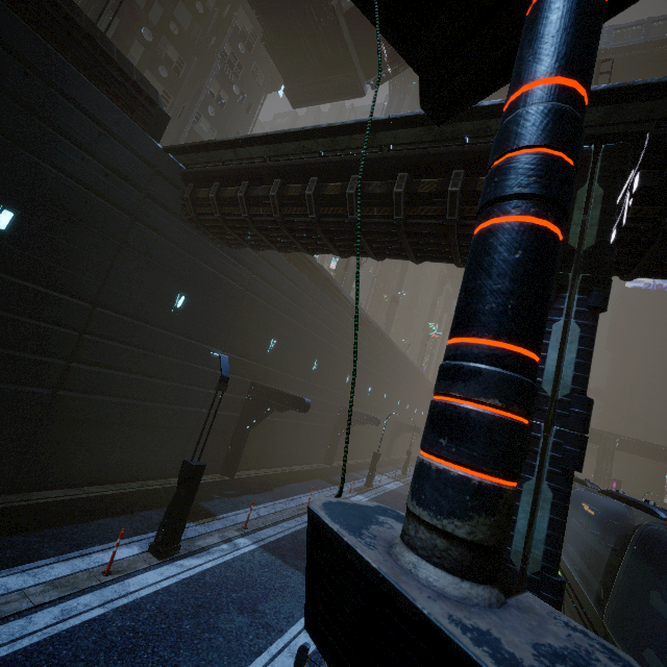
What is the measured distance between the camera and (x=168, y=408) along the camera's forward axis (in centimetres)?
1377

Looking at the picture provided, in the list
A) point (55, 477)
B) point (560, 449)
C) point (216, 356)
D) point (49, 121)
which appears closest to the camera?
point (560, 449)

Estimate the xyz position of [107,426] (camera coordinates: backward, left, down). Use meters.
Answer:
(-11.98, 8.11, 3.35)

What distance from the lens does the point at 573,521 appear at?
44.6 feet

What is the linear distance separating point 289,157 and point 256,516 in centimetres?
1340

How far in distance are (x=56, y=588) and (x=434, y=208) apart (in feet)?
38.5

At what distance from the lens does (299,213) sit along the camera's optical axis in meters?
10.1

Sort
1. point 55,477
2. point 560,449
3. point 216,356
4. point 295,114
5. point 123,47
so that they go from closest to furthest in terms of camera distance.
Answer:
point 560,449 < point 55,477 < point 216,356 < point 123,47 < point 295,114

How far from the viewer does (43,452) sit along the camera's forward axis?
1040cm

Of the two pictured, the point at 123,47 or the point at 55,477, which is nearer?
the point at 55,477

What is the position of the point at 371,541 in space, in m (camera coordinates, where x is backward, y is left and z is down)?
(-0.97, -0.11, 0.60)

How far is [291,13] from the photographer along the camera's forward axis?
65.2 feet

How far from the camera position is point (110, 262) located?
1111 cm

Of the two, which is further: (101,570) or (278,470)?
(278,470)

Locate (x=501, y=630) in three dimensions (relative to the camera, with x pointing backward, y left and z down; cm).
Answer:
(-71, -36, 63)

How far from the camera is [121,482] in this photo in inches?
503

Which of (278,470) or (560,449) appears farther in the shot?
(278,470)

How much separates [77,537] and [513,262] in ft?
39.3

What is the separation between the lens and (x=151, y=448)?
539 inches

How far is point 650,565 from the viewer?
7902mm

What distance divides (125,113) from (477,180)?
11312 millimetres

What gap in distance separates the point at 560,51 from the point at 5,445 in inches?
545

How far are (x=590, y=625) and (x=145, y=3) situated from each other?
3384 centimetres
